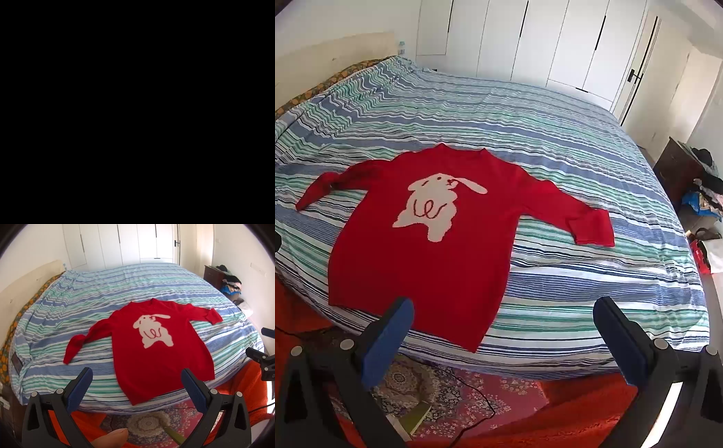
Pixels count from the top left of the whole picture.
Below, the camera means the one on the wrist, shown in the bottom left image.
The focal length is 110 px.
<question>At what distance from the camera does point (175, 289) appear? Roughly is fine.</question>
<answer>28 inches.</answer>
<question>At what distance from the camera does the patterned rug at pixel (151, 422) appear? Roughly is fine.</question>
<answer>22 inches.</answer>
<question>At what distance from the camera does the small red sweater at pixel (155, 351) appear? Roughly is fine.</question>
<answer>15 inches.</answer>
<question>At what distance from the camera does the bed cover at pixel (120, 284) appear? Roughly is fine.</question>
<answer>34 inches.</answer>
<question>At what distance from the camera does point (124, 353) appear? Roughly is fine.</question>
<answer>15 inches.</answer>
<question>At what distance from the camera does point (73, 377) appear? Roughly is fine.</question>
<answer>13 inches.</answer>
<question>Judging from the image, how far is the bed cover at pixel (120, 284) from the patterned rug at pixel (151, 422)? Roughly is fine.</question>
<answer>45 inches.</answer>
